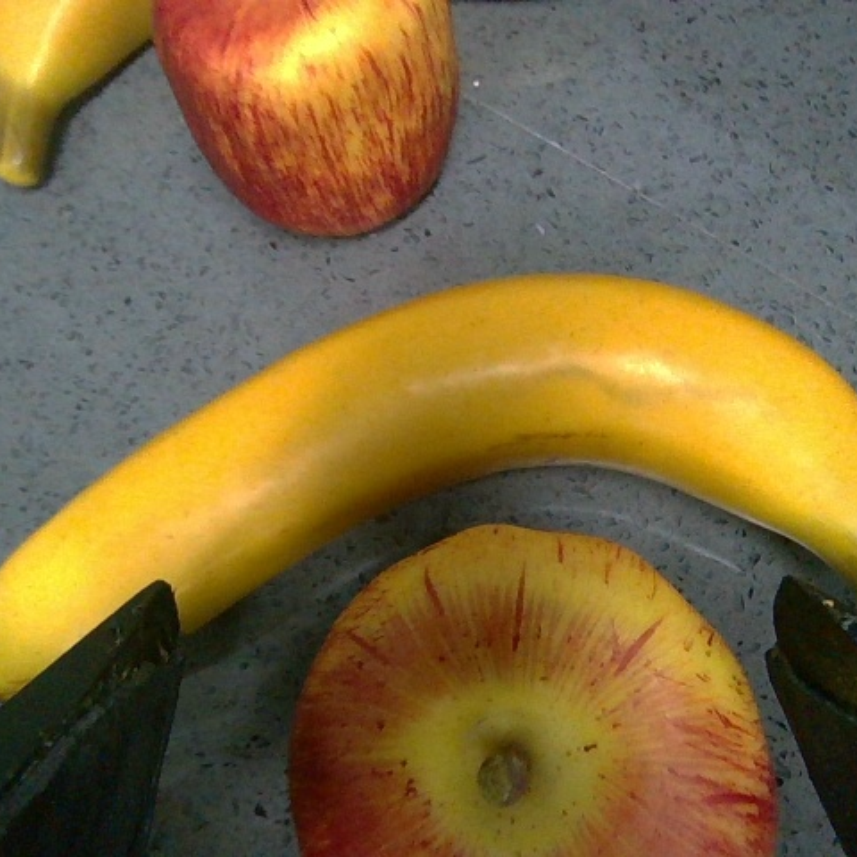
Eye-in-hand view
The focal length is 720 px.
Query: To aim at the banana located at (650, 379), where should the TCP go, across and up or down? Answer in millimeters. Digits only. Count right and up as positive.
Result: 38, 13
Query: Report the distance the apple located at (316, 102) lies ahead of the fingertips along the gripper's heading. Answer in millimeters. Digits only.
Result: 82
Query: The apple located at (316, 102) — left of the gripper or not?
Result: Yes
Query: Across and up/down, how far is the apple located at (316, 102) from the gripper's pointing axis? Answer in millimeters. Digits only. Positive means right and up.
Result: -25, 56
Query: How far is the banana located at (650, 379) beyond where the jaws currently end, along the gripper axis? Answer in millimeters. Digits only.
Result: 42
